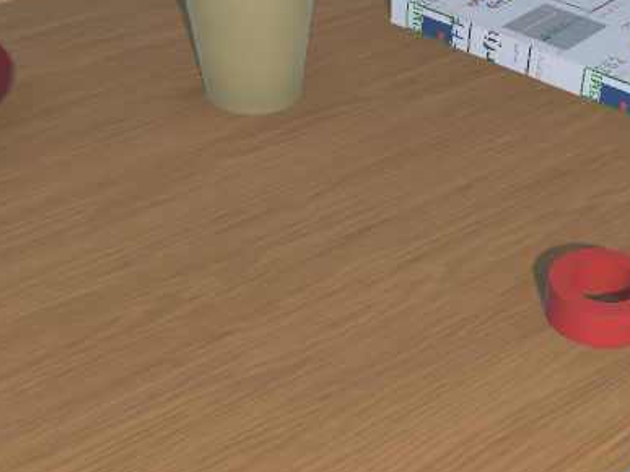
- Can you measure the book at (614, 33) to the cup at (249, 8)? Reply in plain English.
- I'd say 24.1 centimetres.
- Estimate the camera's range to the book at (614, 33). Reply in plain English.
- It's about 70.9 centimetres away.
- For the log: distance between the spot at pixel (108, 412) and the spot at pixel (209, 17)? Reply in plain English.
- Straight line: 25.3 centimetres.
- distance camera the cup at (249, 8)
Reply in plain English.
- 61.6 centimetres.
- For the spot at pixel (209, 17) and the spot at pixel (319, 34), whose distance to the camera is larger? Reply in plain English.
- The spot at pixel (319, 34) is farther.
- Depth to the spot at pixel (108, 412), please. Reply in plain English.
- Estimated at 46.2 centimetres.
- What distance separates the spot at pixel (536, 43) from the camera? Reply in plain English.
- Close to 69.7 centimetres.
